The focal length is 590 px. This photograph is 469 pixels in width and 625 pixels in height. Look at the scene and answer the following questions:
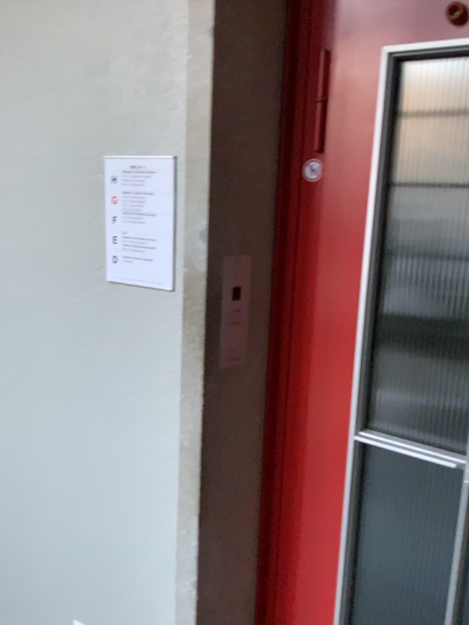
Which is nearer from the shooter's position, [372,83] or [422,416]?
[372,83]

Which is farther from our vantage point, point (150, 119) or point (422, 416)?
point (422, 416)

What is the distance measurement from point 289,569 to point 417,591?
293cm

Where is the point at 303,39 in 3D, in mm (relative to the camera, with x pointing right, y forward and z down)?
(156, 1320, -620)

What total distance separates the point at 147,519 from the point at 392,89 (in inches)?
47.2

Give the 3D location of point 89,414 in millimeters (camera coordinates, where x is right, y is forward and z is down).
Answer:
(-393, 1587, 275)

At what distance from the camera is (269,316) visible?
1460 mm

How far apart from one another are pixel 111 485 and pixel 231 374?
50 centimetres

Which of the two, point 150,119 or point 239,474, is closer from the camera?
point 150,119

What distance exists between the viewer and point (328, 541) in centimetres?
151

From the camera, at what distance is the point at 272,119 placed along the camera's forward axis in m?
1.34

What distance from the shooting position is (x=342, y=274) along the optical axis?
4.56 feet

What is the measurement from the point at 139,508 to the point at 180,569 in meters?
0.20

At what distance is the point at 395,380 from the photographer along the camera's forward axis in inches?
150

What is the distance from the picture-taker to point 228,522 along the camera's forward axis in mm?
1461

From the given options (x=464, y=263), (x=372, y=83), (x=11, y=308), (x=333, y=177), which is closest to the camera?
(x=372, y=83)

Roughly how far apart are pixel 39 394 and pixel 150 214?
2.27ft

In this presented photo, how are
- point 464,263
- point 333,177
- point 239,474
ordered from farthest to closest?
point 464,263, point 239,474, point 333,177

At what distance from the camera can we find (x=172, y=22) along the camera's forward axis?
1244 millimetres

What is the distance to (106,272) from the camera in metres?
1.46

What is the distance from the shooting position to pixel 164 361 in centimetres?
141

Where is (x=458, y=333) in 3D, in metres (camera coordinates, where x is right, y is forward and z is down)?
(1.39, 3.65, 0.13)

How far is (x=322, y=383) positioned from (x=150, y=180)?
2.10 ft
